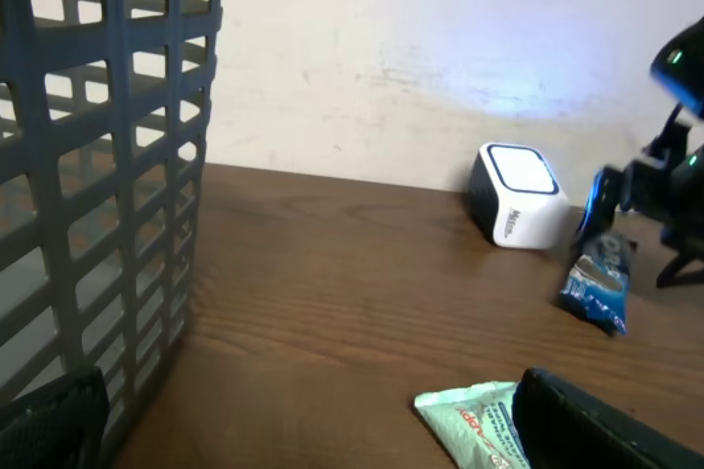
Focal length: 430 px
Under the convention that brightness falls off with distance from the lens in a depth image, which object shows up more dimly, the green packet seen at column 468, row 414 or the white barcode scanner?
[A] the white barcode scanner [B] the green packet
[A] the white barcode scanner
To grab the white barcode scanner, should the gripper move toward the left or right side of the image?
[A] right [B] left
[A] right
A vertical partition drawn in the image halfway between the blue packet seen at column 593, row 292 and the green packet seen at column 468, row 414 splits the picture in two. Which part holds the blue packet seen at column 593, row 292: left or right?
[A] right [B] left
[A] right
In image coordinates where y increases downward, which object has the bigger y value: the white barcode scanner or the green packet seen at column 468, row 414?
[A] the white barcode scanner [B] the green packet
[B] the green packet
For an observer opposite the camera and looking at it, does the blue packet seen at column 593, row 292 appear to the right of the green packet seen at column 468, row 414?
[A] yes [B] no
[B] no
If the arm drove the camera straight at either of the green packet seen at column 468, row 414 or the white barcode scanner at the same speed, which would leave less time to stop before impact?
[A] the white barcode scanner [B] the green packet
[B] the green packet
